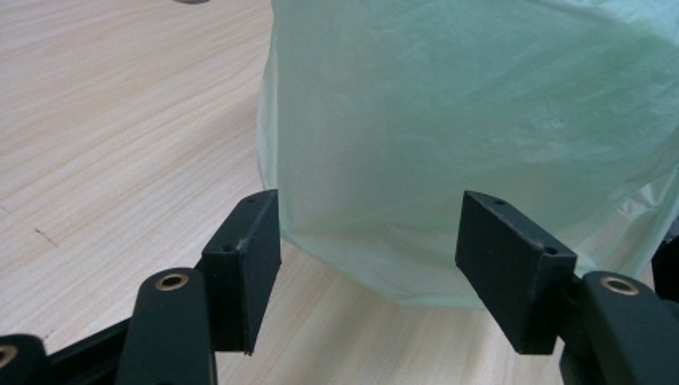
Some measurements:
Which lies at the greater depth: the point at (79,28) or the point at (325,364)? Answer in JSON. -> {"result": "point at (79,28)"}
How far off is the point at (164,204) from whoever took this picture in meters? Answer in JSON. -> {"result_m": 0.213}
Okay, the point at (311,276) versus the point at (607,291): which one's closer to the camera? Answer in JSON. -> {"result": "point at (607,291)"}
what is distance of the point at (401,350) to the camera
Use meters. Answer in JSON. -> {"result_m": 0.181}
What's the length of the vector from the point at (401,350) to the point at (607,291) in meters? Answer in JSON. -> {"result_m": 0.137}
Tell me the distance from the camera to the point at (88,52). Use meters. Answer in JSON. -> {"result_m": 0.300}
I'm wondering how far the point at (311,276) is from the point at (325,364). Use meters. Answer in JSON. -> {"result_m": 0.048}
